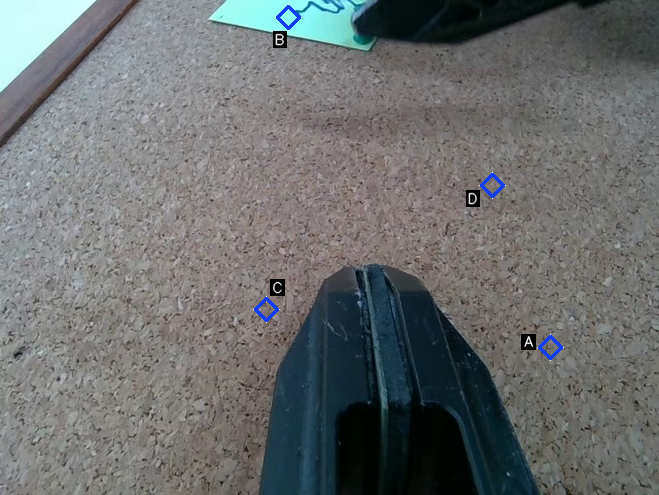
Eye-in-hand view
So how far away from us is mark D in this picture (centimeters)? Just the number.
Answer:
12
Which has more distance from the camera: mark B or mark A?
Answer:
mark B
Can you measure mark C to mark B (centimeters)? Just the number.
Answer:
14
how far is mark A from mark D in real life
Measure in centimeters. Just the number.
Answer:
5
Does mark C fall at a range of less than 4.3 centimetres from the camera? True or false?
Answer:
False.
